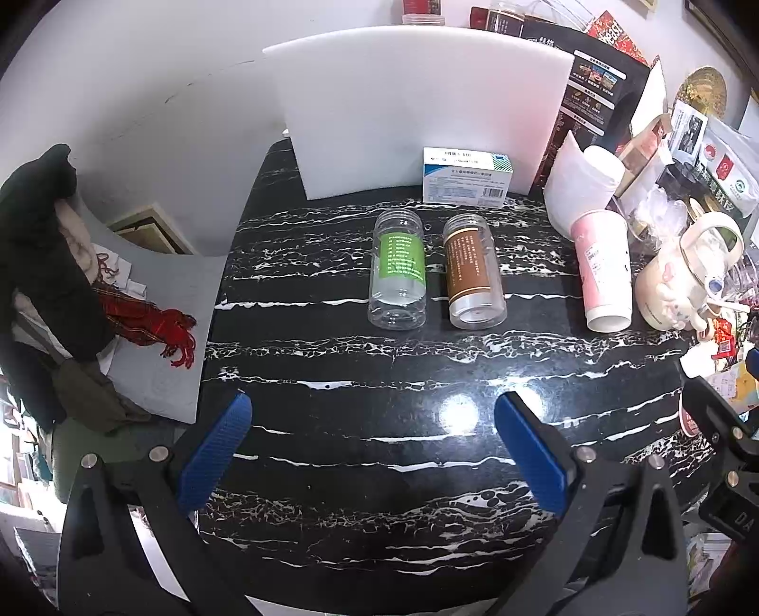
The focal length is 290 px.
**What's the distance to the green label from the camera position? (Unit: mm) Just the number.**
298

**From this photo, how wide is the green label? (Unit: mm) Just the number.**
48

